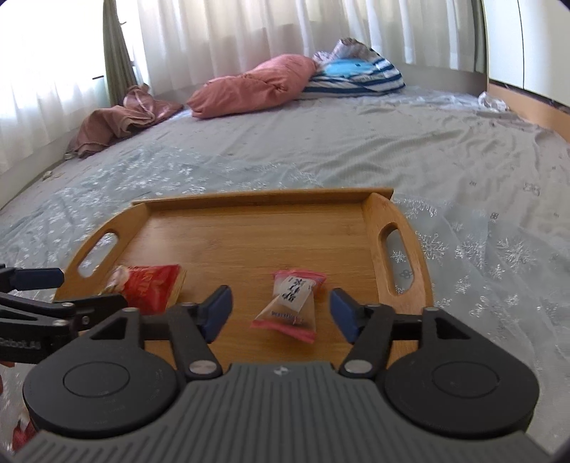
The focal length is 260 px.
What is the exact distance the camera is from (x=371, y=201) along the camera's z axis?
0.971ft

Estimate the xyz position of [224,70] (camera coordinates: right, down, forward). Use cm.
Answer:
(-34.3, -92.3, 135.2)

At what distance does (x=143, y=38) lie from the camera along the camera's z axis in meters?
1.220

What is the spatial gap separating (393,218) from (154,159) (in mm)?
594

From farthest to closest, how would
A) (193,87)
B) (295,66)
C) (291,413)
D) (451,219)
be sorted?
(193,87) → (295,66) → (451,219) → (291,413)

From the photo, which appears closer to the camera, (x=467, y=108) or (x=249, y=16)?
(x=467, y=108)

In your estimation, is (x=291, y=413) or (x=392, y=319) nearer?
(x=291, y=413)

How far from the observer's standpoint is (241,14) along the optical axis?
1.144m

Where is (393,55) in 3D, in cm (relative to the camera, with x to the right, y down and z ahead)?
(61.5, -94.7, 115.8)

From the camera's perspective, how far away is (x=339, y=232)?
27.2 centimetres

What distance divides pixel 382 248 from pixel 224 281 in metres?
0.149

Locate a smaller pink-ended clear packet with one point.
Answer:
(290, 303)

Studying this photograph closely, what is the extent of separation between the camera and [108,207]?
1.321ft

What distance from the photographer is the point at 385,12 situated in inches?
40.23

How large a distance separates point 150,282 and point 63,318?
103mm

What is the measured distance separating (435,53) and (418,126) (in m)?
1.031

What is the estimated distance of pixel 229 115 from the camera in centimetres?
95.7

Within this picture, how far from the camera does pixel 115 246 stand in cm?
28.7
